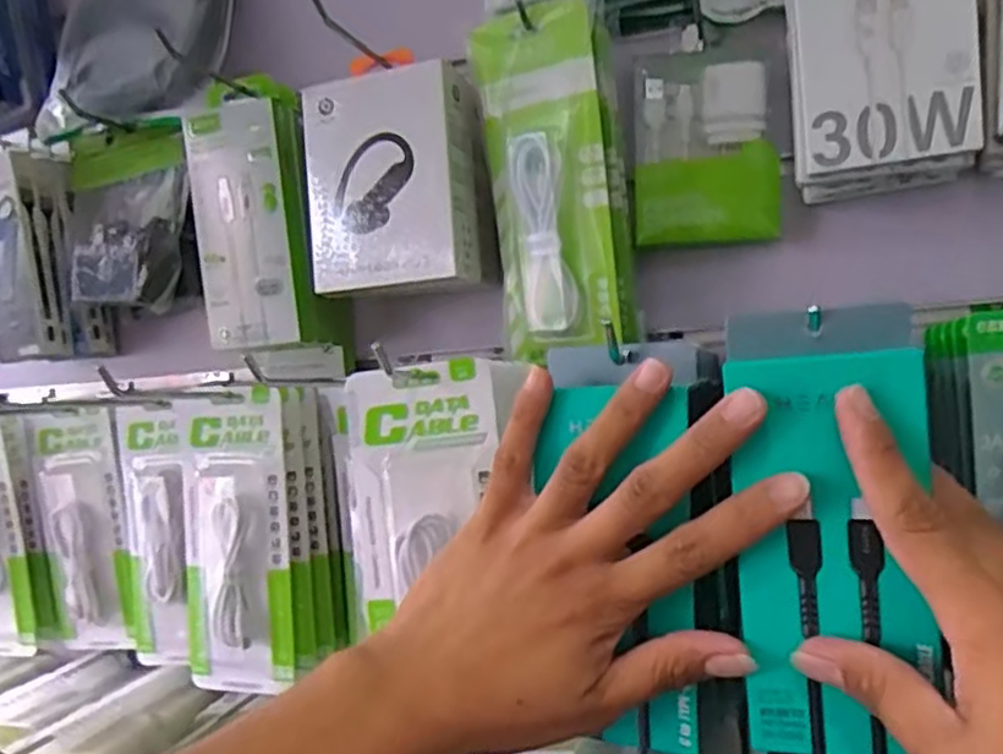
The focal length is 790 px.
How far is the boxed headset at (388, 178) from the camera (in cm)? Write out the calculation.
Opposite edges: (400, 65), (400, 290)
Real size ≈ 14.2 cm
Apparent size = 290 - 65 = 225 px
Distance = focal length · real size / apparent size = 790 · 14.2 / 225 = 49.9 cm
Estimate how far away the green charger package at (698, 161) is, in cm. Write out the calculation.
Opposite edges: (704, 52), (704, 243)
Real size ≈ 11.7 cm
Apparent size = 243 - 52 = 191 px
Distance = focal length · real size / apparent size = 790 · 11.7 / 191 = 48.4 cm
